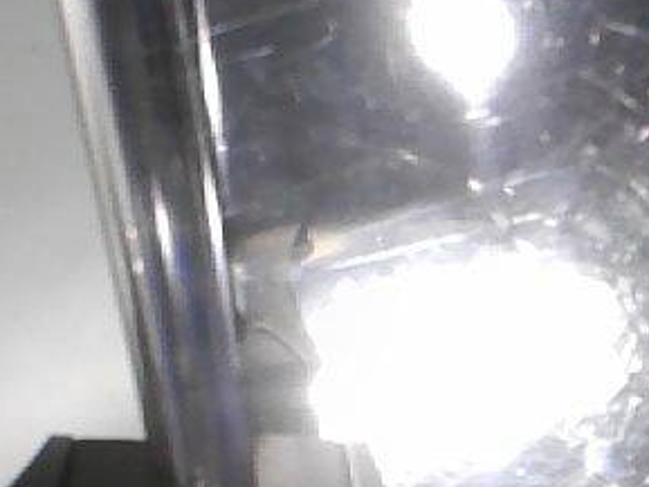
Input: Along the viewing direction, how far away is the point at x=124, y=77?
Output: 13.4 cm
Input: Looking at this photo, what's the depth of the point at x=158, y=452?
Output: 10.5 cm
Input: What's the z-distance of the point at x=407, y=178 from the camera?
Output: 15.7 cm
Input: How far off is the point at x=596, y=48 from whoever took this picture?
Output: 15.8 cm
